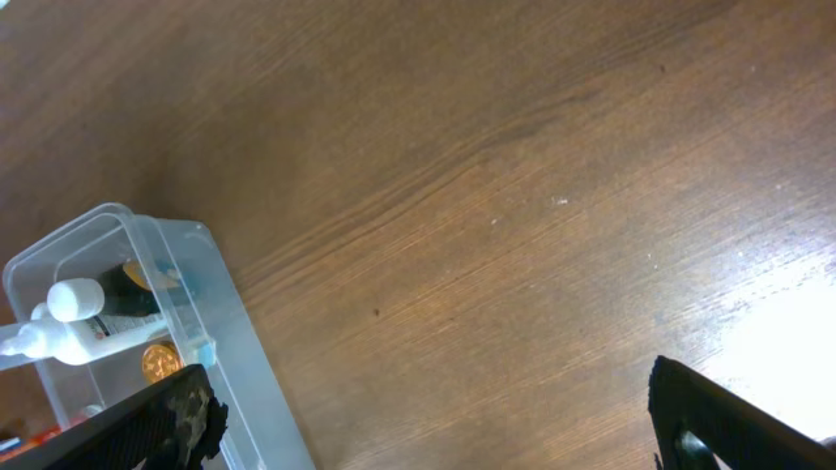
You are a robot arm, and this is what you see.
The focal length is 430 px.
**Question:** Is the container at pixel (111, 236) leftward or rightward of the gripper?
**Answer:** left

**Question:** Looking at this photo, what's the depth of the container (millimetres)? No need to be exact.
**Answer:** 343 mm

